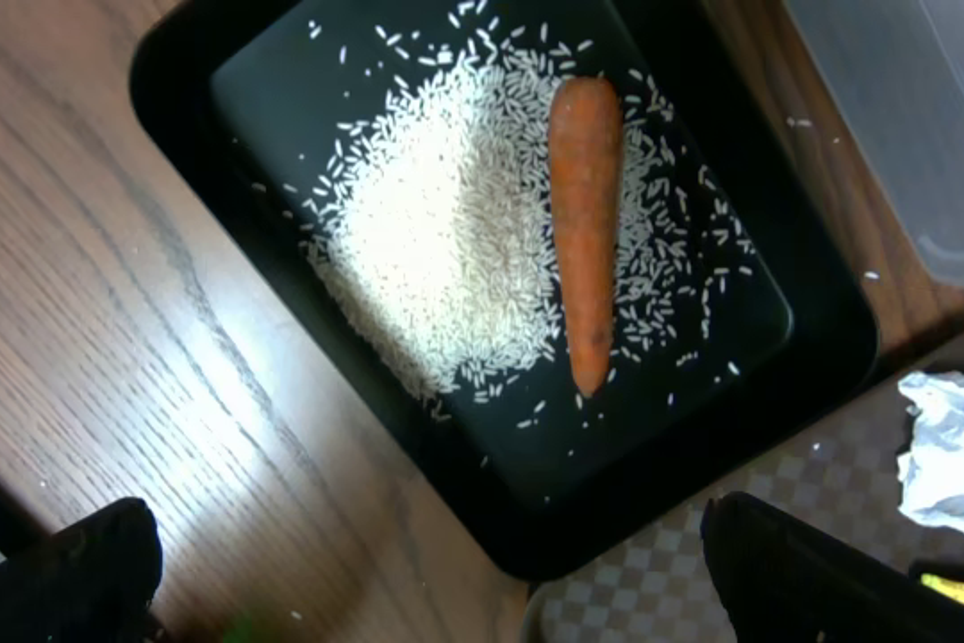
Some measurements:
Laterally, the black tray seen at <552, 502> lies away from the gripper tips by 6.2 cm to the right.
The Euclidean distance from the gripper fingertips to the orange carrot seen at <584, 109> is 17.6 cm.
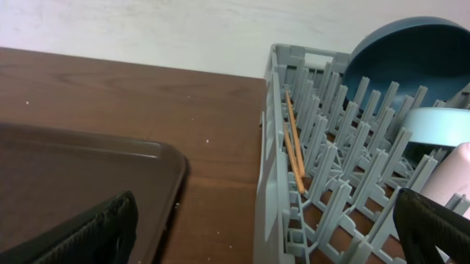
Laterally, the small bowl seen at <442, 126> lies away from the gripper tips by 22.4 cm to the right.
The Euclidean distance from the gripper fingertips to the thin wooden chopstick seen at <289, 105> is 40.8 cm.
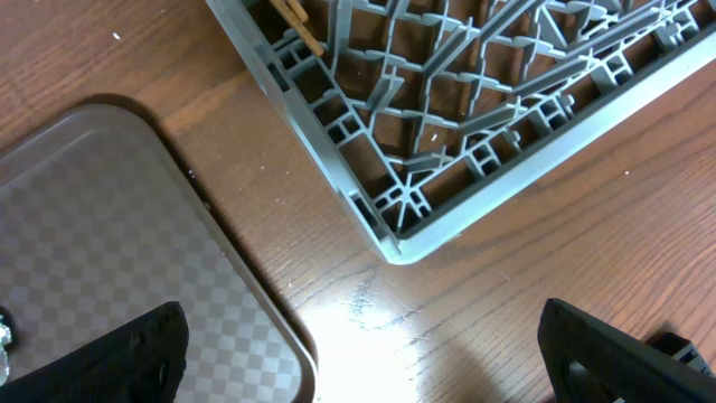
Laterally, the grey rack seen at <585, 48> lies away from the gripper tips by 18.6 cm to the right.
